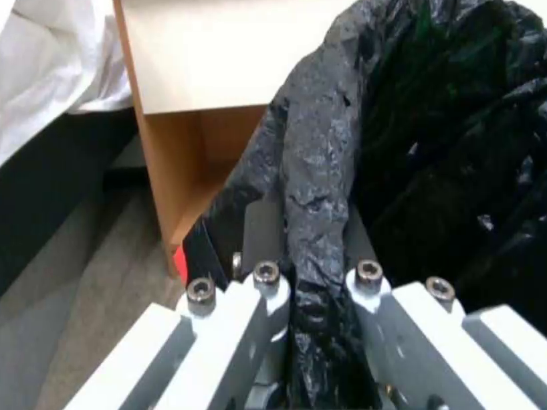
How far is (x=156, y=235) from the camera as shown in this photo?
2.535 feet

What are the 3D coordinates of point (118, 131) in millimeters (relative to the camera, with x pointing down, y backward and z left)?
(-110, -638, 310)

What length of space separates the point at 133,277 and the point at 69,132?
0.28 meters

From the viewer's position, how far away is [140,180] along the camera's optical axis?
3.072 ft

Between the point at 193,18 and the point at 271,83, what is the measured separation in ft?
0.45

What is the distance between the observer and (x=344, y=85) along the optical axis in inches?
5.35

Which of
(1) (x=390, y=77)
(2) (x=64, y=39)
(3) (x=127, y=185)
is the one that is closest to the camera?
(1) (x=390, y=77)

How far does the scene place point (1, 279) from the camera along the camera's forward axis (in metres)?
0.37

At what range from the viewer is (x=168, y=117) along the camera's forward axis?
0.64 metres

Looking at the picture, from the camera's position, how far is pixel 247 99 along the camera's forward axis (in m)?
0.52

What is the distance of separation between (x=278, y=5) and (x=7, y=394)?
52.7cm

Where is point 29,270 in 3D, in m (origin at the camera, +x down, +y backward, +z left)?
(0.074, -0.477, 0.366)

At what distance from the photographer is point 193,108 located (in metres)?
0.53

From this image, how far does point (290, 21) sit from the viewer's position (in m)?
0.47

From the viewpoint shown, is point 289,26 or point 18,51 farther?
point 289,26

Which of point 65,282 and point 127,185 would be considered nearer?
point 65,282

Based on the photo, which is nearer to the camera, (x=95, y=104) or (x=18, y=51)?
(x=18, y=51)

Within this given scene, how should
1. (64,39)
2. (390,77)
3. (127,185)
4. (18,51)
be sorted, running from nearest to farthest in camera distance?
1. (390,77)
2. (18,51)
3. (64,39)
4. (127,185)

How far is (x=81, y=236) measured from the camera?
2.254ft

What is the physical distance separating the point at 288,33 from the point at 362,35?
1.146 ft

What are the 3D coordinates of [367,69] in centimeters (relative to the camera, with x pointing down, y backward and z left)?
(-5.0, -15.9, -4.6)

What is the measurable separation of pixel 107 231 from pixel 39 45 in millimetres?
513

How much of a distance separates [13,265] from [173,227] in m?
0.29
